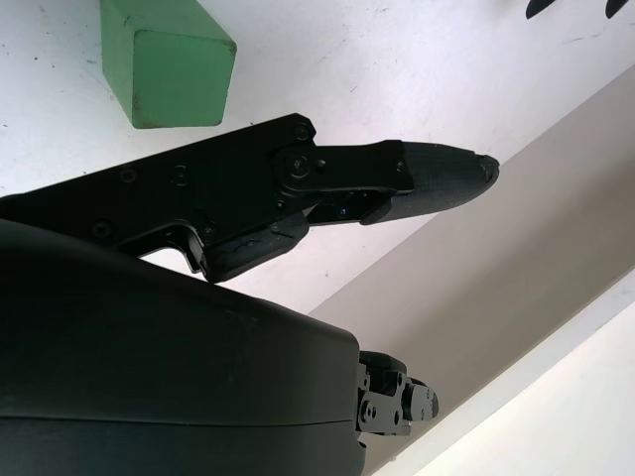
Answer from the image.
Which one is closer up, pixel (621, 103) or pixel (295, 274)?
Pixel (295, 274).
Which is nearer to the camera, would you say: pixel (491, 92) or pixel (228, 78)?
Pixel (228, 78).
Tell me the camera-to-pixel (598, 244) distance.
About 35.9 in.
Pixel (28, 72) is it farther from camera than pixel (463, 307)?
No.
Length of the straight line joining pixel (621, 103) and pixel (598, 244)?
About 12.4 in.
